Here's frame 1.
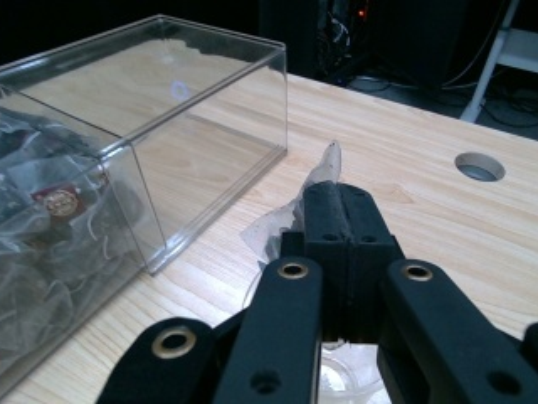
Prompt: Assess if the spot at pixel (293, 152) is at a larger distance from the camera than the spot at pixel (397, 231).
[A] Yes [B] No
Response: A

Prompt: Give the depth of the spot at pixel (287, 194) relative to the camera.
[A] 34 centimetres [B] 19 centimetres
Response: A

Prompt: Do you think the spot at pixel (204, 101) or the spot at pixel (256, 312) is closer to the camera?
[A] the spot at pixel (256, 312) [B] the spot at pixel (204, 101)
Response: A

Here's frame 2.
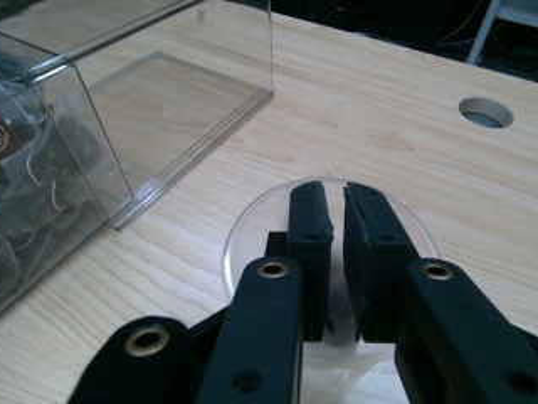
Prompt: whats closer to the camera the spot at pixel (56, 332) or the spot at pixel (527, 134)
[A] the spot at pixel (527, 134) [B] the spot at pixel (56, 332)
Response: B

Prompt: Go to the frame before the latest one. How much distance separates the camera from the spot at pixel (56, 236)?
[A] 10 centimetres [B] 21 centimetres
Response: B

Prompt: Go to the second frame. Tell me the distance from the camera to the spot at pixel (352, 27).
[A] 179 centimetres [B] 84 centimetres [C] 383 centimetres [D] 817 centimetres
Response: A

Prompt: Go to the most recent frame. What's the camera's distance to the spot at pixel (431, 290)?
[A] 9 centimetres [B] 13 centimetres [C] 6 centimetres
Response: C

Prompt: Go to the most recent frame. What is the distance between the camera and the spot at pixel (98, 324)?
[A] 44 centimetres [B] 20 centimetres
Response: B

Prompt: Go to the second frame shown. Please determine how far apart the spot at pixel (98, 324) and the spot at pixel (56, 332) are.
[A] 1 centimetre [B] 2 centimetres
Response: B

